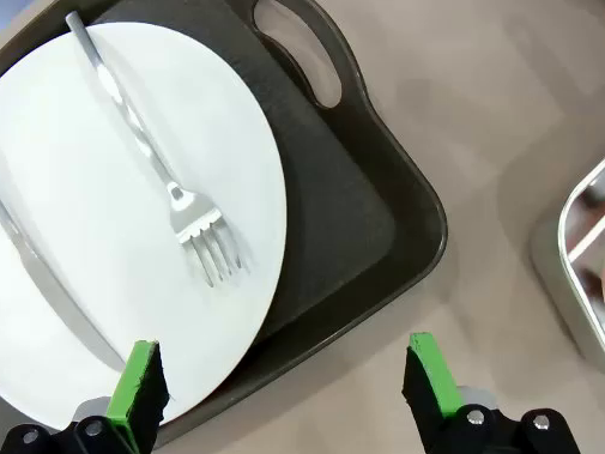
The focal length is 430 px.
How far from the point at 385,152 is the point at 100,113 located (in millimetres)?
171

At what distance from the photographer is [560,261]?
18.2 centimetres

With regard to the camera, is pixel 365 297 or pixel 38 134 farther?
pixel 38 134

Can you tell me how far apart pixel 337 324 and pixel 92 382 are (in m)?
0.148

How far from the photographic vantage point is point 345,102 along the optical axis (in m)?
0.229

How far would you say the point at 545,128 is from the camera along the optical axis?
0.793ft

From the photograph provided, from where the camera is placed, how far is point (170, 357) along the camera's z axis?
223 millimetres

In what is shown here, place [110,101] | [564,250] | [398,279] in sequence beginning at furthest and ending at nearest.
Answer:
1. [110,101]
2. [398,279]
3. [564,250]

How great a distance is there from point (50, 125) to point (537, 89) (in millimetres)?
316

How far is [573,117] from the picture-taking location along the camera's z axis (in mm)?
241

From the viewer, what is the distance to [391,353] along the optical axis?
23.3 centimetres

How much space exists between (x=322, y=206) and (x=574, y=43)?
0.217 m

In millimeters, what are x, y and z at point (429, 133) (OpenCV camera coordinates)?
(75, -55, 246)

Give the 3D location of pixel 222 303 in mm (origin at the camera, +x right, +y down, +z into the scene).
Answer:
(-42, 40, 223)

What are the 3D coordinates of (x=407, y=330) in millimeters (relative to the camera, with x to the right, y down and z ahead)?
(59, 57, 234)

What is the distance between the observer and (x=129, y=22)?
0.868ft

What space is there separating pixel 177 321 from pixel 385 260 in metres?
0.117

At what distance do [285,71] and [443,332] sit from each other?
179 millimetres

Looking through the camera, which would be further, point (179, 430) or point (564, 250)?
point (179, 430)

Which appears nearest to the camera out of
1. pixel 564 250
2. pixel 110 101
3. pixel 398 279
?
pixel 564 250

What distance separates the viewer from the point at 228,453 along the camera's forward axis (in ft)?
0.761

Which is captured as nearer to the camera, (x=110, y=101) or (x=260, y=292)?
(x=260, y=292)

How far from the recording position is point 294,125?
24.7 centimetres
